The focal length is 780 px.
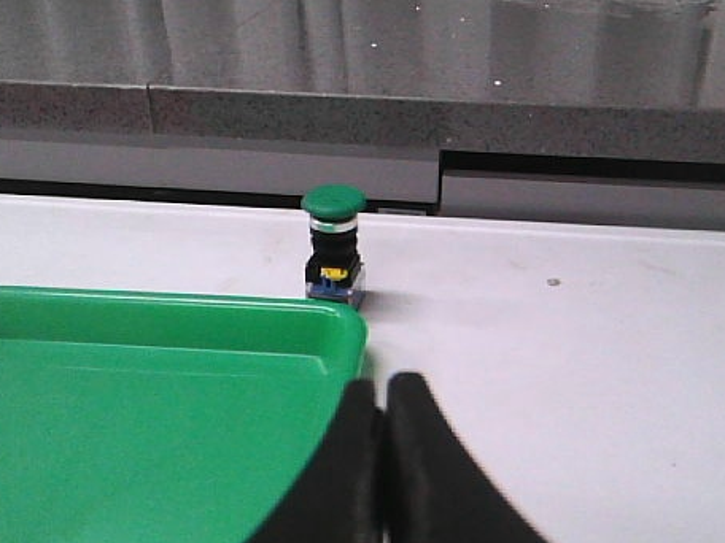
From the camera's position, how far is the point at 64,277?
536mm

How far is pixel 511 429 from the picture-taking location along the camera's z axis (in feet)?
1.276

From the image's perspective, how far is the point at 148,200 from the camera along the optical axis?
2.149 ft

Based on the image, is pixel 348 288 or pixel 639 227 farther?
pixel 639 227

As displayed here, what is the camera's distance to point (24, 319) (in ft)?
1.524

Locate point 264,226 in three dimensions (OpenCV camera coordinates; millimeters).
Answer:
(-75, -35, 600)

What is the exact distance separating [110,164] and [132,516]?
0.368m

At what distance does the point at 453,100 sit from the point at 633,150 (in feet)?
0.437

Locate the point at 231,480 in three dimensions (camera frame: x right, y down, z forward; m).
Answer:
(-0.060, 0.095, 0.366)

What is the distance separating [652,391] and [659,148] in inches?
8.22

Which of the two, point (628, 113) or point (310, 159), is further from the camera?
point (310, 159)

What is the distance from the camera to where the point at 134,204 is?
25.32 inches

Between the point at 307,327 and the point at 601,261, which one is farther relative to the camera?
the point at 601,261

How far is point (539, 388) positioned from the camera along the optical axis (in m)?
0.417

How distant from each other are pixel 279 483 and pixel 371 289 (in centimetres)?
17.7

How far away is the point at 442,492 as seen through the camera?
83 mm

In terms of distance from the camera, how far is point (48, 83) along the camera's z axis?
0.609m

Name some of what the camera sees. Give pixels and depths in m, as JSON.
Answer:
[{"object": "green button", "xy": [333, 243], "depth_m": 0.457}, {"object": "green tray", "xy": [115, 313], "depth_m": 0.457}]
